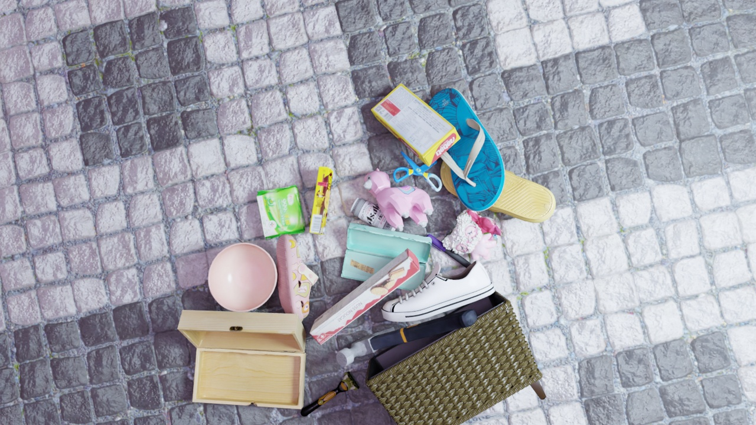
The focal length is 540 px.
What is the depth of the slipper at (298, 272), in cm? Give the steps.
Edge pixels: (294, 238), (299, 318)
Actual size across the line of sight: about 17.8 cm
Apparent size = sqrt((299 - 294)^2 + (318 - 238)^2) = 80 px
Depth = focal length * actual size / apparent size = 540 * 17.8 / 80 = 120.2 cm
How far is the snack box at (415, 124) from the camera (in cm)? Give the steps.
Edge pixels: (385, 96), (446, 151)
Actual size across the line of sight: about 17.7 cm
Apparent size = sqrt((446 - 385)^2 + (151 - 96)^2) = 82 px
Depth = focal length * actual size / apparent size = 540 * 17.7 / 82 = 116.6 cm
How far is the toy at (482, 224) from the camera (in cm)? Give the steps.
Edge pixels: (464, 211), (500, 234)
Actual size across the line of sight: about 9.5 cm
Apparent size = sqrt((500 - 464)^2 + (234 - 211)^2) = 43 px
Depth = focal length * actual size / apparent size = 540 * 9.5 / 43 = 119.3 cm
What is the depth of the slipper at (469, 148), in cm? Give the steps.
Edge pixels: (448, 88), (485, 210)
Actual size across the line of sight: about 27.2 cm
Apparent size = sqrt((485 - 448)^2 + (210 - 88)^2) = 127 px
Depth = focal length * actual size / apparent size = 540 * 27.2 / 127 = 115.7 cm
